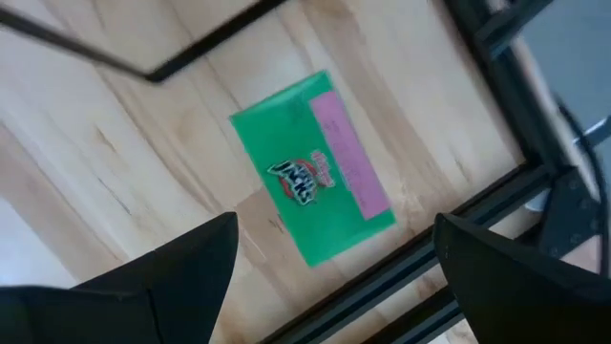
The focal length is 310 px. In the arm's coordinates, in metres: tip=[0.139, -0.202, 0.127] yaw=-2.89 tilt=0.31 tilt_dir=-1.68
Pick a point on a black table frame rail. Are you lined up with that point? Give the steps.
Black table frame rail: at (489, 28)
Spot straight below the gripper: (328, 214)
Offset right in the image ≈ 0.133 m
Offset up in the image ≈ 0.117 m
Image right, in the arm's axes = (cos(yaw), sin(yaw)) = (cos(-2.89), sin(-2.89)) = (-0.969, -0.249)
Image up, in the arm's axes = (-sin(yaw), cos(yaw)) = (0.249, -0.969)
Move = offset right × image right + offset up × image up = 0.133 × (-0.969, -0.249) + 0.117 × (0.249, -0.969) = (-0.100, -0.146) m
Target = tip + move = (0.139, -0.202) + (-0.100, -0.146) = (0.039, -0.348) m
Length of the move = √((-0.100)² + (-0.146)²) = 0.177 m
Lined up (within 0.02 m)? 0.177 ≥ 0.02, so no
